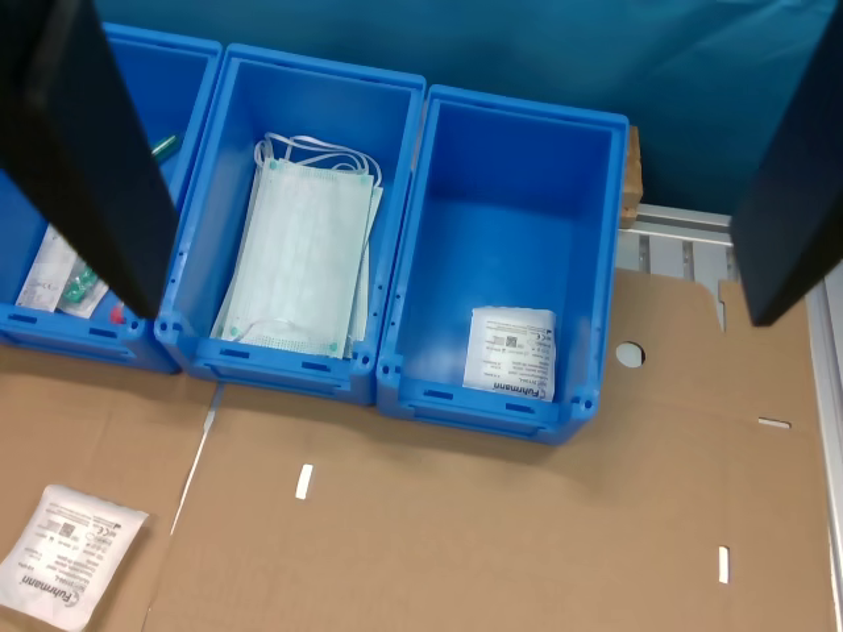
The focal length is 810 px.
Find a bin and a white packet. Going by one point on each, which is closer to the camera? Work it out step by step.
Bin: pixel (514, 210), depth ≈ 72.2 cm
White packet: pixel (57, 573), depth ≈ 53.6 cm
Comparison: 53.6 < 72.2
Closer to the camera: white packet
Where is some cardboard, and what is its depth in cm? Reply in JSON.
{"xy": [426, 527], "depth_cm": 59.7}
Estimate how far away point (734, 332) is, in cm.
70.0
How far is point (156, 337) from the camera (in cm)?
54.3
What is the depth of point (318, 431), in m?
0.63
